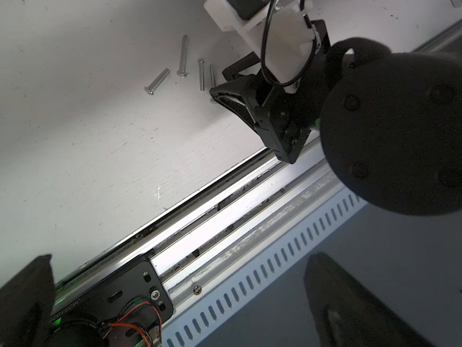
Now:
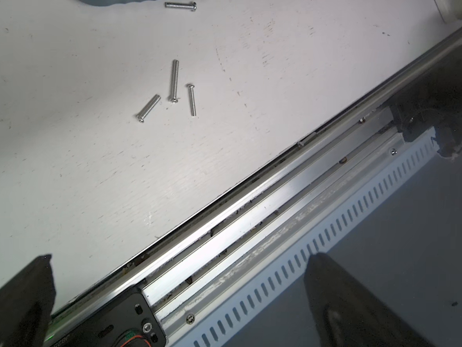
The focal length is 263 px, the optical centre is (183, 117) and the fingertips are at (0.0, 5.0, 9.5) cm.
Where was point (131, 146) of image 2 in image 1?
[141, 118]
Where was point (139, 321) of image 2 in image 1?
[148, 289]
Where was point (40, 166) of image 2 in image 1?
[53, 134]
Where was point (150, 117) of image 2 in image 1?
[160, 90]
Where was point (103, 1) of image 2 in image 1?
out of view
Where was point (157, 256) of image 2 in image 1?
[164, 228]
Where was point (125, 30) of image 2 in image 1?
[137, 6]
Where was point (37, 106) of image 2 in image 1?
[51, 75]
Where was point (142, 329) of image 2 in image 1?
[151, 296]
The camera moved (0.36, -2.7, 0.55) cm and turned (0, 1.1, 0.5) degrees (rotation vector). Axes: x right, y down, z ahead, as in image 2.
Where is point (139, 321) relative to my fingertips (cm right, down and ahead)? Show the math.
Match in image 1: (148, 289)
Lens distortion: small
Without the rotation = (148, 289) rotated by (0, -1.1, -0.5) degrees = (144, 290)
Disparity in y = 290 - 321 = -31 px
Pixels from centre = 290 - 117 = 173 px
Depth = (focal length * move down - pixels from centre * move ahead) / disparity = (263 * (-2.7) - 173 * 0.55) / (-31) = (-710.1 - 95.15) / (-31) = -805.25 / (-31) = 26.0 cm
Right of the camera ≈ -4.4 cm
Down from the camera ≈ 18.9 cm
From the fingertips = (right, down, depth) - fingertips = (-4.4, 18.9, 26.0) - (0.0, 5.0, 9.5) = (-4.4, 13.9, 16.5) cm
Is that point where the fingertips would close? no
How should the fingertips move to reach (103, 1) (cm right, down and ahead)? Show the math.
Match in image 1: out of view, so can't triangulate
Estimated depth ≈ 24.4 cm
Right of the camera ≈ -7.4 cm
Down from the camera ≈ -10.0 cm
From the fingertips = (right, down, depth) - fingertips = (-7.4, -10.0, 24.4) - (0.0, 5.0, 9.5) = (-7.4, -15.0, 14.9) cm
Is that point where the fingertips would close? no
